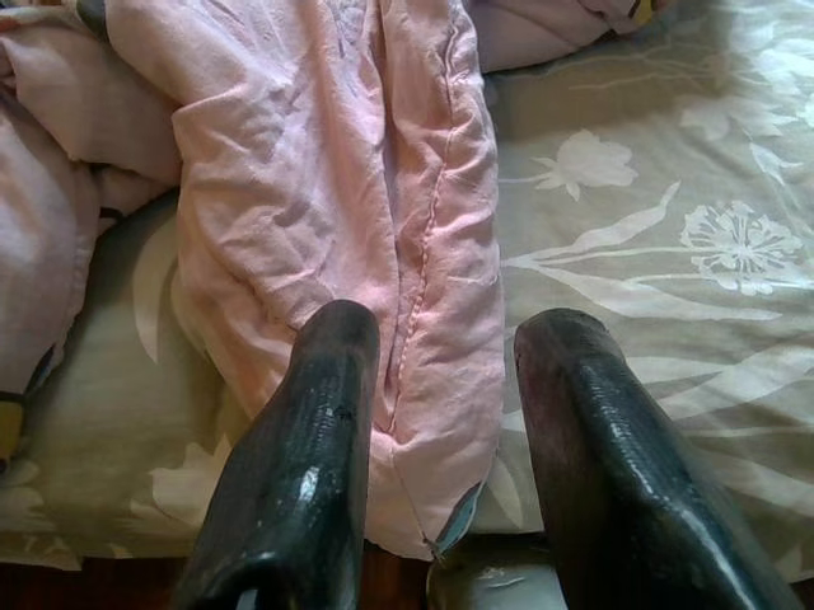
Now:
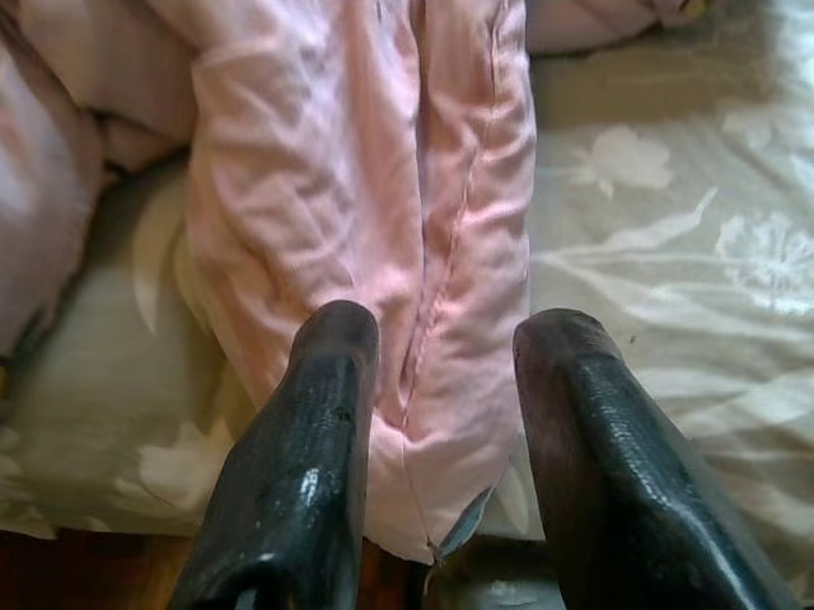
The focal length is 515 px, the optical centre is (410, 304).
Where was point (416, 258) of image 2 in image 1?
[391, 272]
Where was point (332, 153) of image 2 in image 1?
[306, 182]
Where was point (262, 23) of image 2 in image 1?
[231, 72]
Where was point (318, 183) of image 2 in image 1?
[294, 211]
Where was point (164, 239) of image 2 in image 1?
[160, 275]
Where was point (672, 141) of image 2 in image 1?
[632, 141]
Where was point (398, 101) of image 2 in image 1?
[364, 129]
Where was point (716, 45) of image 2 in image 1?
[670, 46]
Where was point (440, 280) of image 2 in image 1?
[415, 290]
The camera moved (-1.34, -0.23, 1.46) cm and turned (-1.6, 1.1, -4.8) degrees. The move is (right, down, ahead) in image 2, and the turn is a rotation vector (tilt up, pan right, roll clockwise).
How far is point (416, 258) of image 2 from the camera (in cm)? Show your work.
Match in image 1: (391, 272)
Lens distortion: small
Corrected for the turn = (391, 272) rotated by (1.6, -1.1, 4.8) degrees = (384, 256)
Disparity in x = 384 - 416 = -32 px
Pixels from centre = 384 - 410 = -26 px
Depth = (focal length * move right - pixels from centre * move ahead) / disparity = (515 * (-1.34) - (-26) * 1.46) / (-32) = (-690.1 - (-37.96)) / (-32) = -652.14 / (-32) = 20.4 cm
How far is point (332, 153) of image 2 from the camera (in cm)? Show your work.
Match in image 1: (306, 182)
Lens distortion: small
Corrected for the turn = (306, 182) rotated by (1.6, -1.1, 4.8) degrees = (306, 157)
Disparity in x = 306 - 332 = -26 px
Pixels from centre = 306 - 410 = -104 px
Depth = (focal length * move right - pixels from centre * move ahead) / disparity = (515 * (-1.34) - (-104) * 1.46) / (-26) = (-690.1 - (-151.84)) / (-26) = -538.26 / (-26) = 20.7 cm
